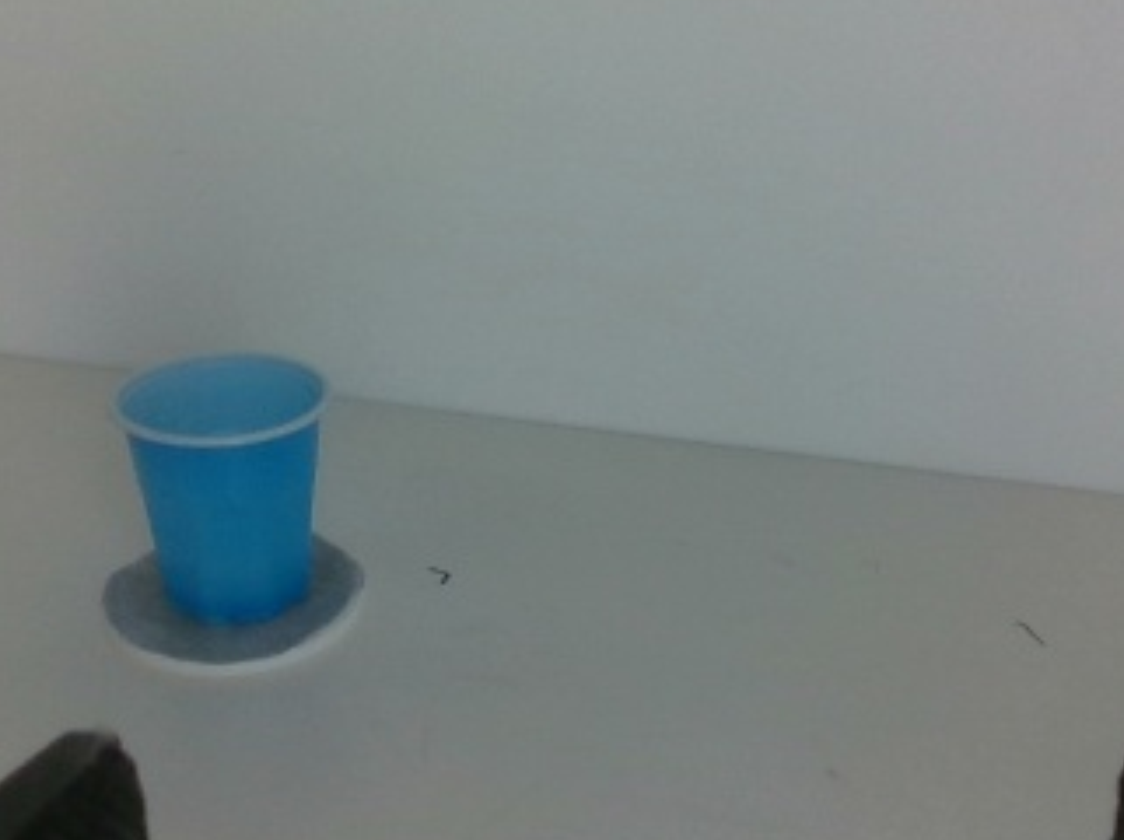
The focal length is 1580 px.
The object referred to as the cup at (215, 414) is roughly 9.2 cm long.
